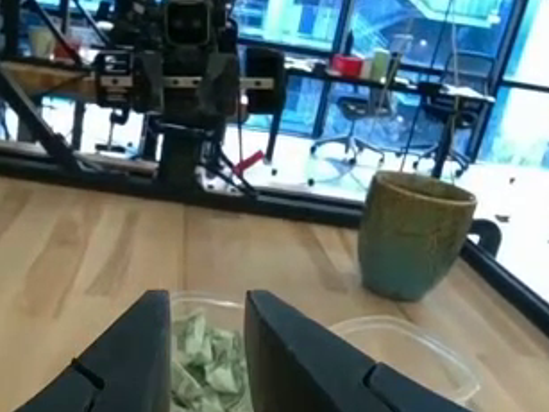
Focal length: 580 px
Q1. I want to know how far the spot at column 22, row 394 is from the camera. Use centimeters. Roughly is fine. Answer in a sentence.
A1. Its depth is about 34cm.

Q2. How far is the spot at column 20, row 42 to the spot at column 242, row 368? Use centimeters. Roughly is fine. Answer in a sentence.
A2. I get 186cm.

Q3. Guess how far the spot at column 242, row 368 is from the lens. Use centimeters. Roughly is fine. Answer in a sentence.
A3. I'd estimate 37cm.

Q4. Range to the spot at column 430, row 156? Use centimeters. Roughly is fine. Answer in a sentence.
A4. Its depth is about 462cm.

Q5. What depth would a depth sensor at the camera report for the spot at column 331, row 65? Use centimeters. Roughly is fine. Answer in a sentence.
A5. It's 430cm away.

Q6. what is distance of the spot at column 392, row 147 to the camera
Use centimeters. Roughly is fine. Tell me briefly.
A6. Approximately 459cm.

